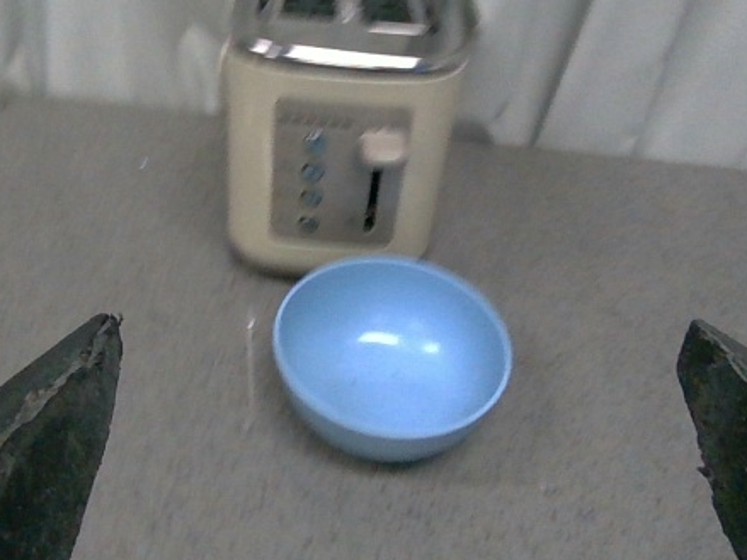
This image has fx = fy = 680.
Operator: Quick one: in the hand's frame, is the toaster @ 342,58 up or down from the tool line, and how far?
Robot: 0.059 m down.
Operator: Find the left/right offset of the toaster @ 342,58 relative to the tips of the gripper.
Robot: 0.002 m left.
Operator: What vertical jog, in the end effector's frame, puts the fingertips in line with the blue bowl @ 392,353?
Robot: 0.244 m down.
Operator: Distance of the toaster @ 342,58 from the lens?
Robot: 0.395 m.
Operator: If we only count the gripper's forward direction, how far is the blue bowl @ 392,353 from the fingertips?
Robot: 0.258 m.
